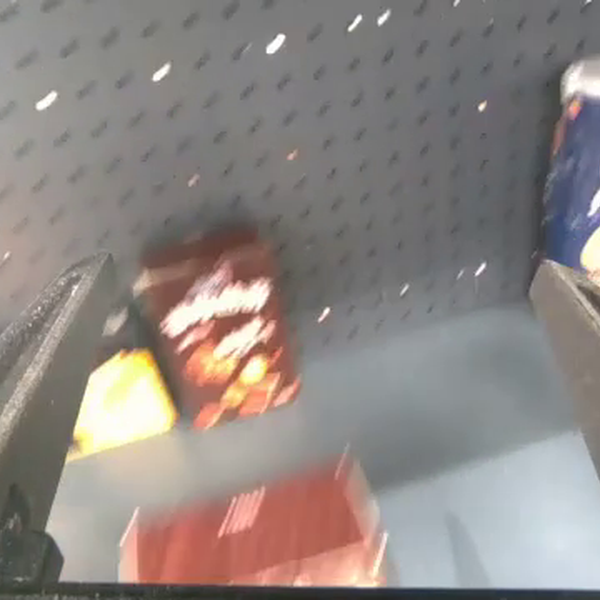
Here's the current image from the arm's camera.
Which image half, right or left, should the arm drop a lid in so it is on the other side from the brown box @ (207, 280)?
right
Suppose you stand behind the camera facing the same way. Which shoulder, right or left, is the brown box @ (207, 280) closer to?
left
